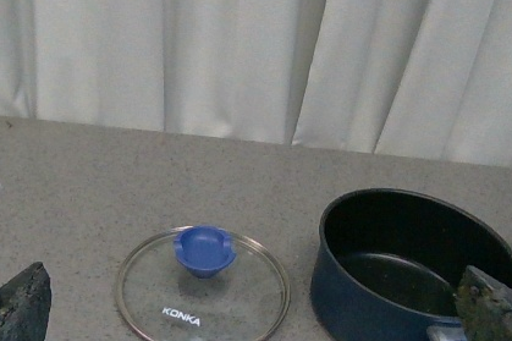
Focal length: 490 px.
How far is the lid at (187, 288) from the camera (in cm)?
47.8
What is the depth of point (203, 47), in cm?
68.0
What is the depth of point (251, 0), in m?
0.627
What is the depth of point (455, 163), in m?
0.728
